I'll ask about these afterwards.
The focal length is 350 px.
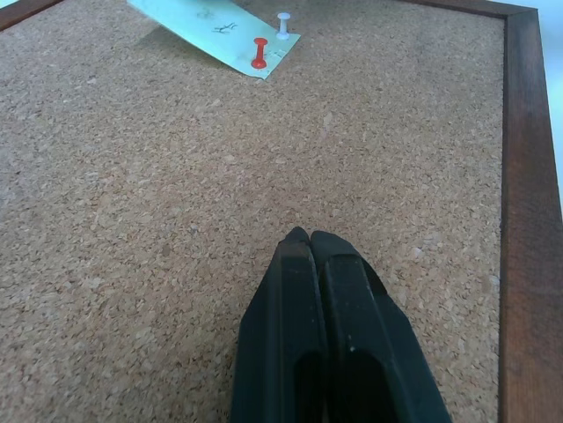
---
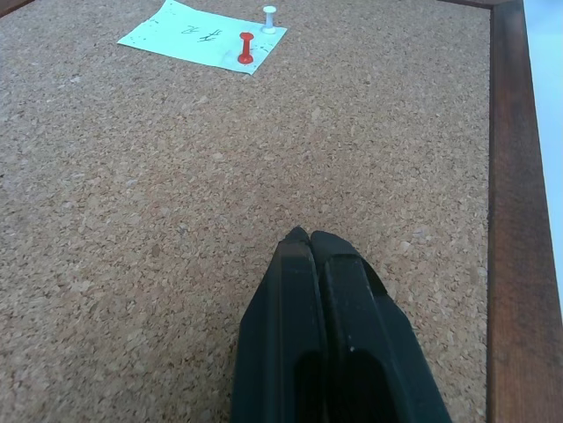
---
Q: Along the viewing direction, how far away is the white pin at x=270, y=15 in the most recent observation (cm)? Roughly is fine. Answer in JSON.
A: {"estimate_cm": 19}
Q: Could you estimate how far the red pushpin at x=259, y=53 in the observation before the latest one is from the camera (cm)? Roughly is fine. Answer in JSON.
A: {"estimate_cm": 17}
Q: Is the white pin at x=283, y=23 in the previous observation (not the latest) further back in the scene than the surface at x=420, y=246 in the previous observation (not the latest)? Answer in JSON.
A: {"estimate": true}
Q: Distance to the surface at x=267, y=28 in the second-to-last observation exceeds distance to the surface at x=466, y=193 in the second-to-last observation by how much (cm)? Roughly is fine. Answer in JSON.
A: {"estimate_cm": 7}
